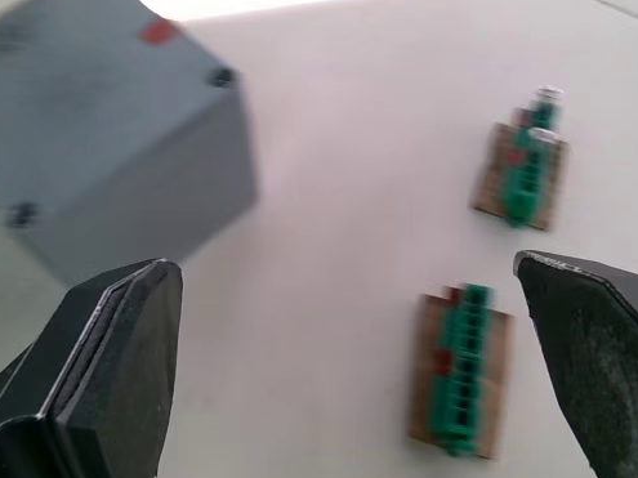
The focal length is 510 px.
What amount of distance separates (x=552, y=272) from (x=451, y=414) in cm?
6.2

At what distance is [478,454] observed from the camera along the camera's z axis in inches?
5.33

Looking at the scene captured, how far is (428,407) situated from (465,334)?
0.02 metres

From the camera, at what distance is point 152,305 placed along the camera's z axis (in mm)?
77

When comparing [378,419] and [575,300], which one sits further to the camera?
[378,419]

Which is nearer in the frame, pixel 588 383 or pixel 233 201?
pixel 588 383

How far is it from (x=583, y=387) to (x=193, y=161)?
4.31 inches

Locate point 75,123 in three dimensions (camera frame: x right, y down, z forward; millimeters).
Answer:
(-62, -29, 128)

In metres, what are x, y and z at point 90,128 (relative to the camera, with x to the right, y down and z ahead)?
(-0.057, -0.028, 0.127)

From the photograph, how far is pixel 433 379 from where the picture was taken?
149mm

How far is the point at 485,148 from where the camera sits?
195 millimetres

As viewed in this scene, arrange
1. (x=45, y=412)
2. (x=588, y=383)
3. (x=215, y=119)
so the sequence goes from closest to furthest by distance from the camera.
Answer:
1. (x=45, y=412)
2. (x=588, y=383)
3. (x=215, y=119)

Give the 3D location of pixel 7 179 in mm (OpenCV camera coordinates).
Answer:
(-75, -14, 119)

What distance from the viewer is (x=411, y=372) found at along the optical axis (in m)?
0.15

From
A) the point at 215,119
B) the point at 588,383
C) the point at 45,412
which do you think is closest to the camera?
the point at 45,412

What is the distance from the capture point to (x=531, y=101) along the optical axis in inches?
8.15

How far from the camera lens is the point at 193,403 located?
142 millimetres

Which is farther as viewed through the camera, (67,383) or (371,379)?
(371,379)

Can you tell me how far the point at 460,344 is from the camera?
0.478 feet

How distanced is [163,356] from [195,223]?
0.08m

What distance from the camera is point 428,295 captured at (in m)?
0.16

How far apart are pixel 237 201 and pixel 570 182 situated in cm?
12.0
